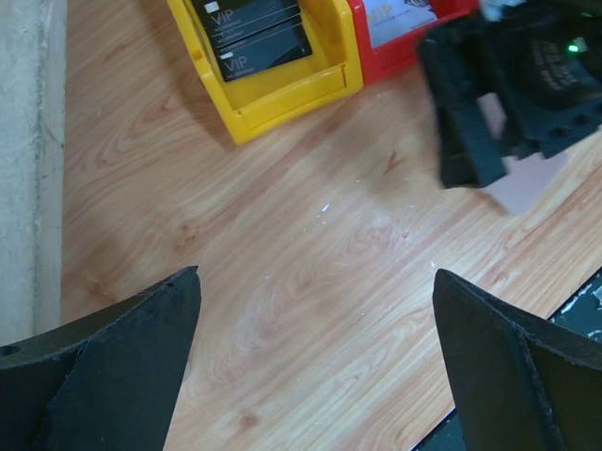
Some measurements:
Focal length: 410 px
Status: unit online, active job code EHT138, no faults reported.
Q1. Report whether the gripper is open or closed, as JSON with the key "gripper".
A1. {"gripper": "open"}

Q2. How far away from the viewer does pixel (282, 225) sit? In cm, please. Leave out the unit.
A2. 36.3

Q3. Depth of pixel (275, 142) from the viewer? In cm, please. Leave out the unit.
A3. 36.9

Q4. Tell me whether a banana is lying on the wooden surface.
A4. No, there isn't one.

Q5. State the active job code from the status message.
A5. EHT138

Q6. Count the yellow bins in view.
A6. There is one yellow bin.

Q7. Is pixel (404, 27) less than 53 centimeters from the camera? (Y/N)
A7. Y

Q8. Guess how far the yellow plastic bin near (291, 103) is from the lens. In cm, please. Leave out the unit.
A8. 33.1

